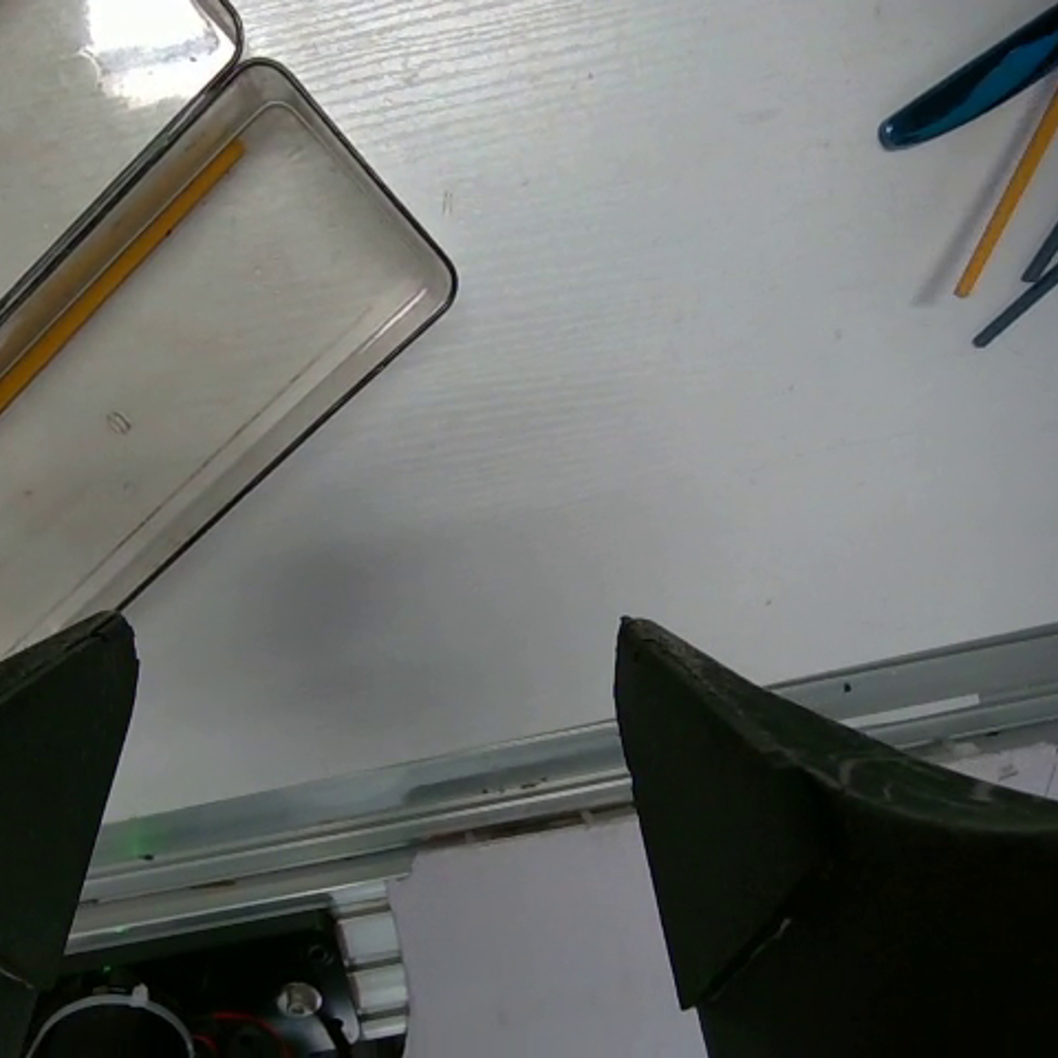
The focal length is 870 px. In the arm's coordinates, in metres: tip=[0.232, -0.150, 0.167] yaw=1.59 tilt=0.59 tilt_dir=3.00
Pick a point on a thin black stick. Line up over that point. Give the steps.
Thin black stick: pixel (1048, 285)
Going straight down, the gripper lands at: (343, 447)
Offset right in the picture ≈ 0.246 m
Offset up in the picture ≈ 0.055 m
Picture right, in the arm's axes = (cos(yaw), sin(yaw)) = (cos(1.59), sin(1.59)) = (-0.019, 1.000)
Picture up, in the arm's axes = (-sin(yaw), cos(yaw)) = (-1.000, -0.019)
Move = offset right · picture right + offset up · picture up = 0.246 · (-0.019, 1.000) + 0.055 · (-1.000, -0.019) = (-0.060, 0.245) m
Target = tip + move = (0.232, -0.150) + (-0.060, 0.245) = (0.172, 0.095) m
Length of the move = √((-0.060)² + 0.245²) = 0.252 m
Already lined up (within 0.02 m)? 0.252 ≥ 0.02, so no
